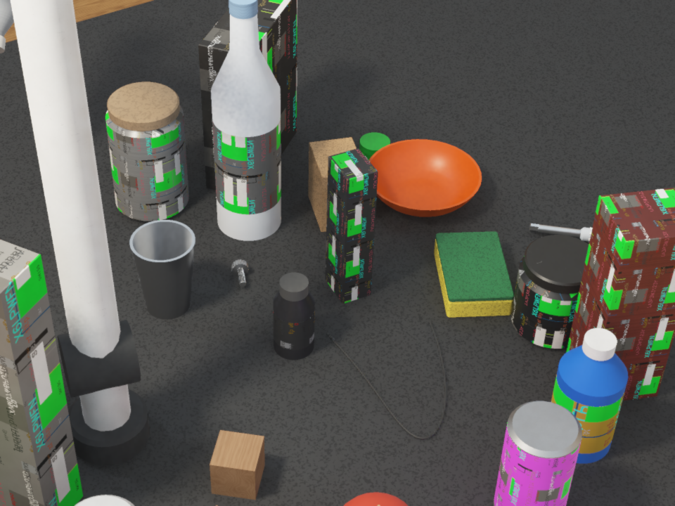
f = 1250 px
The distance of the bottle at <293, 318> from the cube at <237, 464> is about 0.6 feet.
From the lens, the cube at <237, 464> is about 3.8 feet away.
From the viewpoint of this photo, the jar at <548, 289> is 4.2 feet away.
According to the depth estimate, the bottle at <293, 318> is 4.2 feet from the camera.
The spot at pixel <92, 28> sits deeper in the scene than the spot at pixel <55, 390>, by 2.4 feet.
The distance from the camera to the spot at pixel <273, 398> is 4.2 feet.
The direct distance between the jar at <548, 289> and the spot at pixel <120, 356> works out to 1.5 feet.
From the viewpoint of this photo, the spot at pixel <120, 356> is 3.7 feet away.
